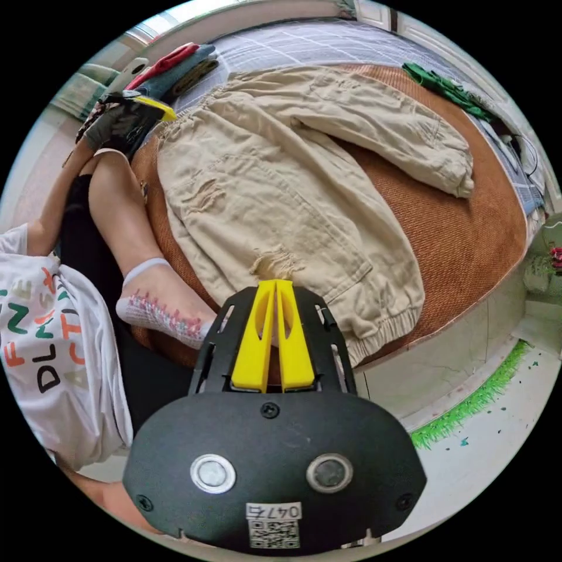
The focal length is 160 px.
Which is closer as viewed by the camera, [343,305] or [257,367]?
[257,367]

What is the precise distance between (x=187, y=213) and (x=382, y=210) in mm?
249

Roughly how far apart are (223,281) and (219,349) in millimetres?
135

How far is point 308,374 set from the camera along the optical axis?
63 millimetres

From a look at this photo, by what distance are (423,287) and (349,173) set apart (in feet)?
0.581

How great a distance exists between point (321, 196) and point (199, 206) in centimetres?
16.2

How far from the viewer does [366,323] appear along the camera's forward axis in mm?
164

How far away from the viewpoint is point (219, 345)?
7.2cm

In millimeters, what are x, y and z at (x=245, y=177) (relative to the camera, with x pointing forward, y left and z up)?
(192, 51, 149)

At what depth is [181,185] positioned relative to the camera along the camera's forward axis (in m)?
0.197

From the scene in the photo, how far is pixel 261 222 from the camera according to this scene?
0.618ft

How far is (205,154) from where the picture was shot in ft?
0.646

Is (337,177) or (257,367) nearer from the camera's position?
(257,367)

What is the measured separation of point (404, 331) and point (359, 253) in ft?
0.363

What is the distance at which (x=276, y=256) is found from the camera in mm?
183

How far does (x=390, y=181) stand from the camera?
174 millimetres

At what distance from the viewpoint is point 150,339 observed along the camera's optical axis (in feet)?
0.785

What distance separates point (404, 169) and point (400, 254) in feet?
0.440

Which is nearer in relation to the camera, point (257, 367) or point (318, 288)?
point (257, 367)

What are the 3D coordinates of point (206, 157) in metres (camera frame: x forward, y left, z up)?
(0.196, 0.120, 0.203)

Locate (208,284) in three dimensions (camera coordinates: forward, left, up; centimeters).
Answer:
(19.2, 9.3, 0.4)
